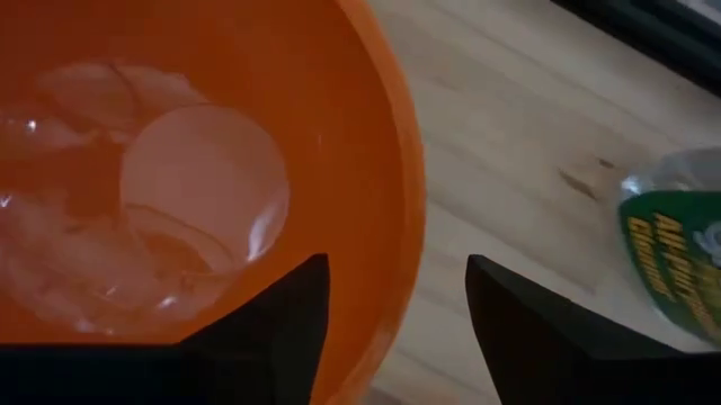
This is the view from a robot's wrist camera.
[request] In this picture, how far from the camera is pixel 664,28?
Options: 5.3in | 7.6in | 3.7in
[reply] 7.6in
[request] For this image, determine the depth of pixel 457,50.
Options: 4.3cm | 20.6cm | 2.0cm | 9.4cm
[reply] 20.6cm
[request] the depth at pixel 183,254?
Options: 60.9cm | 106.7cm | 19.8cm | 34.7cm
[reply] 19.8cm
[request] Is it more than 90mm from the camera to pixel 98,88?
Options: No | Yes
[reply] Yes
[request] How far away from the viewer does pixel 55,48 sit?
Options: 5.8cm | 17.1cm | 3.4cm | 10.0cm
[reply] 17.1cm
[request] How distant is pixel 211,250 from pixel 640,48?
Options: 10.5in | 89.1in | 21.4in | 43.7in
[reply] 10.5in
